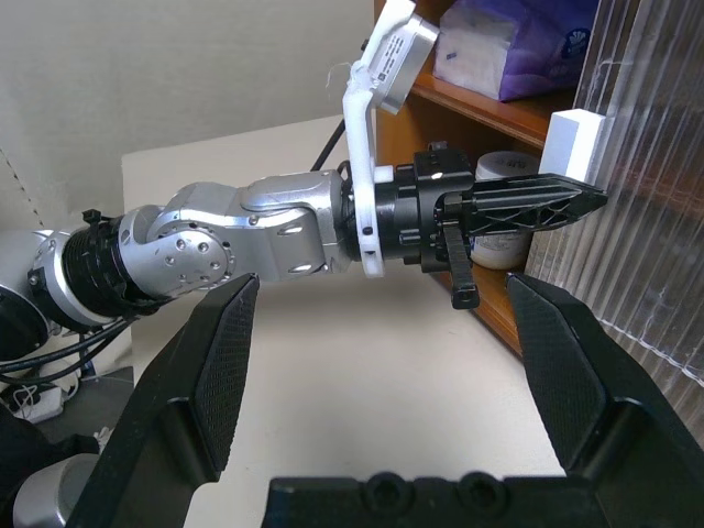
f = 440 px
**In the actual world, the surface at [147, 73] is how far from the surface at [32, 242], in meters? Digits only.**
0.723

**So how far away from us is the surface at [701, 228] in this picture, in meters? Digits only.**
0.170

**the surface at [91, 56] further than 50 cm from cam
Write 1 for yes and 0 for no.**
1

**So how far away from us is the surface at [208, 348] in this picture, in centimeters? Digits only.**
7.7

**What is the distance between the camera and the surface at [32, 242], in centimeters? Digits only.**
25.5

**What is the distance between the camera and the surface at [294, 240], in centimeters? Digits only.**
22.3

